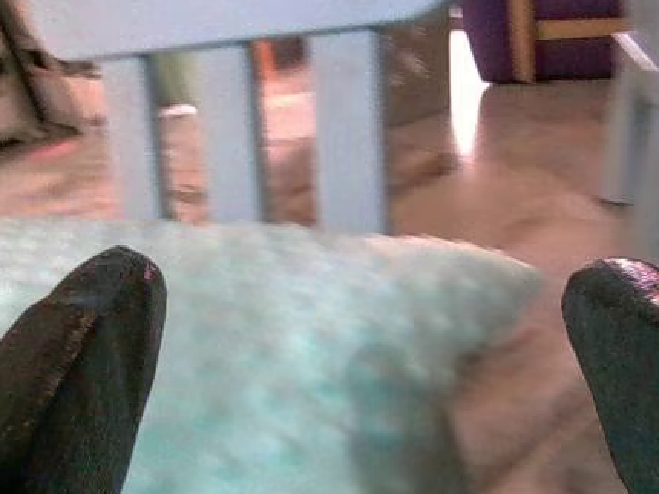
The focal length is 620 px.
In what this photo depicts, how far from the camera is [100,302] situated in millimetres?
79

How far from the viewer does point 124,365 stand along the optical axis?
0.276ft

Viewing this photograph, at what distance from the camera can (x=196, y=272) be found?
254mm

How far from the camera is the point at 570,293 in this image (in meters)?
0.105

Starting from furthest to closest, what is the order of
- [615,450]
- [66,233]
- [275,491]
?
[66,233] > [275,491] > [615,450]

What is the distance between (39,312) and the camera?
0.077 meters

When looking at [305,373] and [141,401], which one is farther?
[305,373]

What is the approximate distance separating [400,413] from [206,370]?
6.5 centimetres

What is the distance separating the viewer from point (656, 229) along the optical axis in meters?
0.852

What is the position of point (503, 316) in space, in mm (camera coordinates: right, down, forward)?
(76, 31, 273)

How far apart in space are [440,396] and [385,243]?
8.3 cm

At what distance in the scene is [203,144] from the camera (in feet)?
1.392

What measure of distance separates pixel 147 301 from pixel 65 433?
0.106 feet

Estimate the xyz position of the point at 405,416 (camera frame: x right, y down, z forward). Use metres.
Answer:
(0.025, 0.056, 0.206)

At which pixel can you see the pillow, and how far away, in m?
(287, 399), 0.193 m

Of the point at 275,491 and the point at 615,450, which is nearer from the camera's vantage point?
the point at 615,450

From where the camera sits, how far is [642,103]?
0.957 metres
